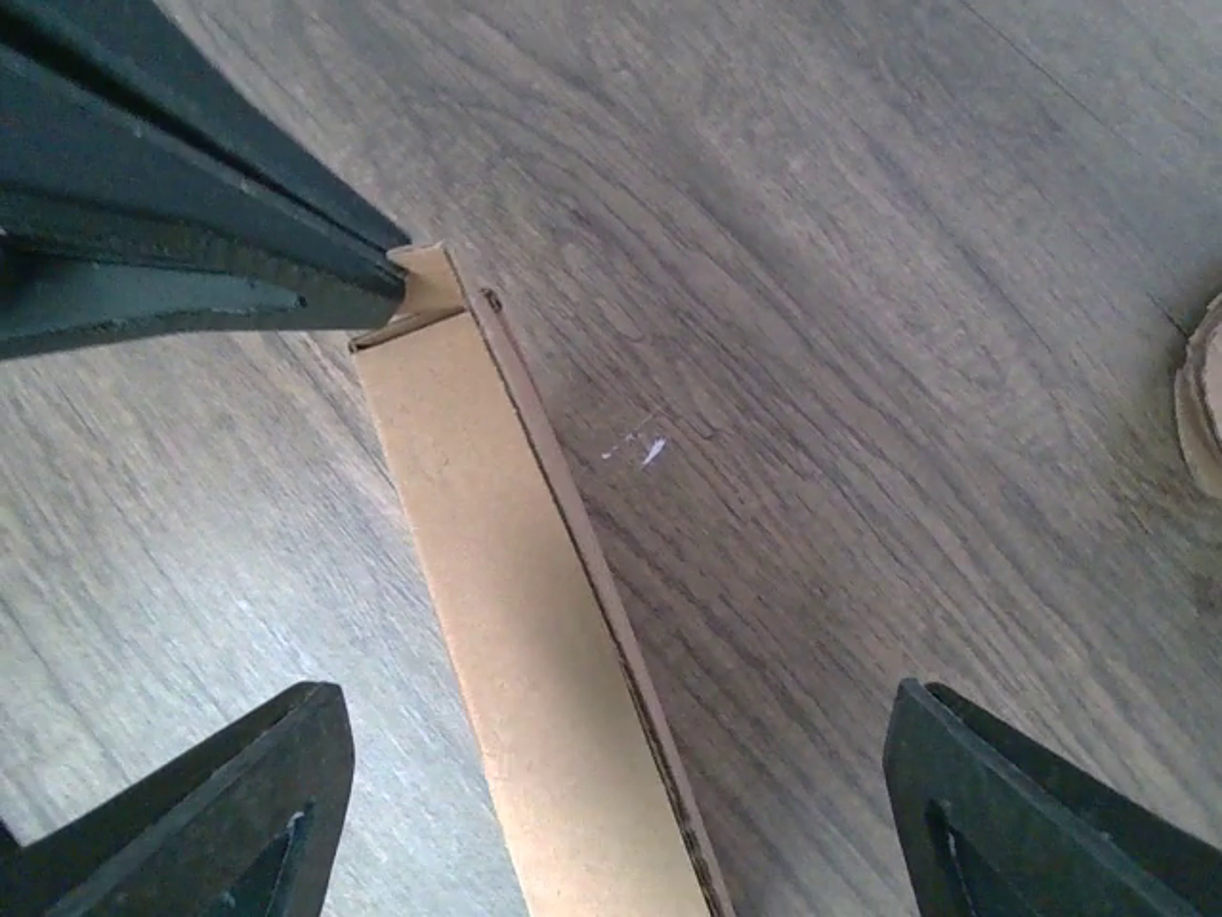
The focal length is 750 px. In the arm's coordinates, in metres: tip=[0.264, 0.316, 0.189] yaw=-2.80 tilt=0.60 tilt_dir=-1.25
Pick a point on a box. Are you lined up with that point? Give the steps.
Box: at (592, 791)
Going straight down, the gripper lands at: (616, 684)
Offset right in the picture ~ -0.004 m
Offset up in the picture ~ -0.019 m
Picture right, in the arm's axes = (cos(yaw), sin(yaw)) = (cos(-2.80), sin(-2.80)) = (-0.942, -0.335)
Picture up, in the arm's axes = (-sin(yaw), cos(yaw)) = (0.335, -0.942)
Move = offset right * picture right + offset up * picture up = -0.004 * (-0.942, -0.335) + (-0.019) * (0.335, -0.942) = (-0.003, 0.019) m
Goal = tip + move = (0.264, 0.316) + (-0.003, 0.019) = (0.261, 0.335) m
Distance to move = sqrt((-0.003)**2 + 0.019**2) = 0.019 m
Lined up (within 0.02 m)? 0.019 < 0.02, so yes
